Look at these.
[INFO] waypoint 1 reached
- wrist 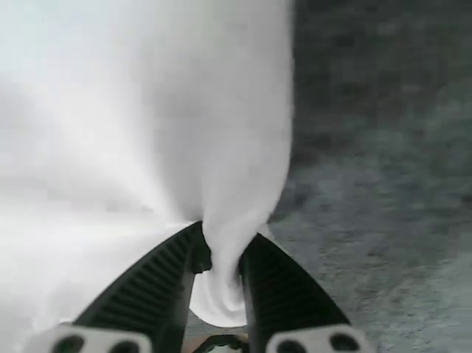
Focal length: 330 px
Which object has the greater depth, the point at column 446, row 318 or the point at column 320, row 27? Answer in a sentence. In terms of distance to the camera, between the point at column 446, row 318 and the point at column 320, row 27 the larger belongs to the point at column 446, row 318.
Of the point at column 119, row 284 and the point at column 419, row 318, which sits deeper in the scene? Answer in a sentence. As for the point at column 119, row 284 and the point at column 419, row 318, the farther away is the point at column 419, row 318.
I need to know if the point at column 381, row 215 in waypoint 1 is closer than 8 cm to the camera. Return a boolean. False
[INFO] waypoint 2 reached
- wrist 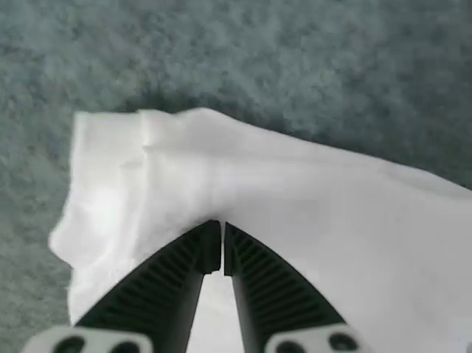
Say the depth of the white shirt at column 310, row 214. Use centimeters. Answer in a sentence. Looking through the camera, the white shirt at column 310, row 214 is about 13.6 cm away.
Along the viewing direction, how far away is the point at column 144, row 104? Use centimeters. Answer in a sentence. In this image, the depth of the point at column 144, row 104 is roughly 12.5 cm.
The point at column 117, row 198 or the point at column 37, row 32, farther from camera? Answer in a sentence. Looking at the point at column 117, row 198 and the point at column 37, row 32, the one further back is the point at column 117, row 198.
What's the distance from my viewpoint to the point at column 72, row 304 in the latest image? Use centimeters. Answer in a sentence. The point at column 72, row 304 in the latest image has a depth from the camera of 15.8 cm.
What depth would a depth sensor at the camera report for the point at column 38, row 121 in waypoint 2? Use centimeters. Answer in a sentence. The distance between the camera and the point at column 38, row 121 in waypoint 2 comes out to 12.6 cm.
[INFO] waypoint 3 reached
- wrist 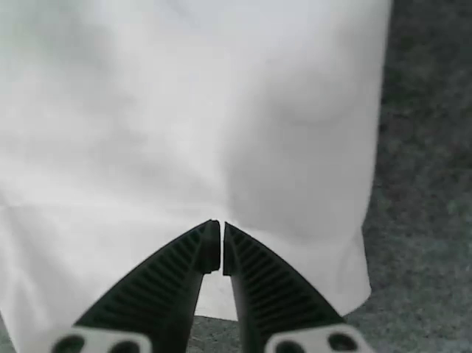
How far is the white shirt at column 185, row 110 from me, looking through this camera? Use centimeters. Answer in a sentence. The range from the camera to the white shirt at column 185, row 110 is 12.2 cm.
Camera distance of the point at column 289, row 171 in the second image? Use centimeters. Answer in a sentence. The point at column 289, row 171 in the second image lies at roughly 12.8 cm from the camera.
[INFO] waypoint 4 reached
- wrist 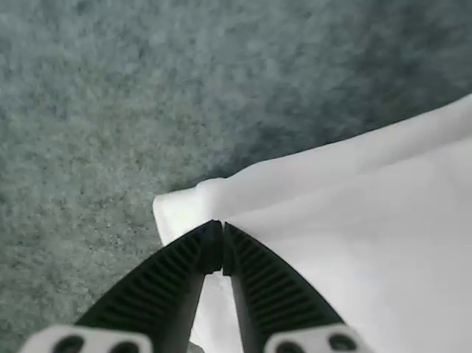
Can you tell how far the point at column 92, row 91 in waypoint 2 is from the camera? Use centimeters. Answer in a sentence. The estimated depth of the point at column 92, row 91 in waypoint 2 from the camera is 12.3 cm.
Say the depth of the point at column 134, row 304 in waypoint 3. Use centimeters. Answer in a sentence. The distance between the camera and the point at column 134, row 304 in waypoint 3 comes out to 8.7 cm.
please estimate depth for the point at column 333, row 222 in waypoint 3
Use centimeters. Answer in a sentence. Seen from the camera, the point at column 333, row 222 in waypoint 3 lies at a depth of 13.8 cm.
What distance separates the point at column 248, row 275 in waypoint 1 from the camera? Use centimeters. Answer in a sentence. From where the picture was taken, the point at column 248, row 275 in waypoint 1 is about 10.2 cm away.
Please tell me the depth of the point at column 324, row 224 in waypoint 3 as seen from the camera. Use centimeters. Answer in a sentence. The estimated depth of the point at column 324, row 224 in waypoint 3 from the camera is 13.9 cm.
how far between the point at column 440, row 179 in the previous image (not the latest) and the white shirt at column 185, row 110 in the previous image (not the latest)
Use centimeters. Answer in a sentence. Measured in 3D, the distance from the point at column 440, row 179 in the previous image (not the latest) to the white shirt at column 185, row 110 in the previous image (not the latest) is 10.2 cm.
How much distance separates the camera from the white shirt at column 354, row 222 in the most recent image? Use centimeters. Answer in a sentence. Judging by eye, the white shirt at column 354, row 222 in the most recent image is 14.0 cm from the camera.
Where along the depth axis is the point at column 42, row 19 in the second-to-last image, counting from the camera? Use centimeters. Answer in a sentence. The point at column 42, row 19 in the second-to-last image sits 10.9 cm from the camera.
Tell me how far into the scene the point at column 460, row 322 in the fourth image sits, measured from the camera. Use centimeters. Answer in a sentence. Looking through the camera, the point at column 460, row 322 in the fourth image is about 14.5 cm away.
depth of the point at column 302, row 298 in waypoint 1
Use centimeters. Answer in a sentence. The photo places the point at column 302, row 298 in waypoint 1 at a depth of 9.0 cm.
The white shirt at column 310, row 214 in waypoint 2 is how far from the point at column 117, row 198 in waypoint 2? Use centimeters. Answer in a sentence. A straight line from the point at column 117, row 198 in waypoint 2 to the white shirt at column 310, row 214 in waypoint 2 would be 7.9 cm long.
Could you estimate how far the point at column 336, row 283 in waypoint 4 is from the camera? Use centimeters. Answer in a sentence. The point at column 336, row 283 in waypoint 4 sits 14.5 cm from the camera.
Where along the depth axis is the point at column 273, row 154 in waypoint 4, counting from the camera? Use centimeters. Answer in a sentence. From where the picture was taken, the point at column 273, row 154 in waypoint 4 is about 13.7 cm away.
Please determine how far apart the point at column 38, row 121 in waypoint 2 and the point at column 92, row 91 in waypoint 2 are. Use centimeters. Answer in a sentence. The 3D distance between the point at column 38, row 121 in waypoint 2 and the point at column 92, row 91 in waypoint 2 comes to 2.5 cm.
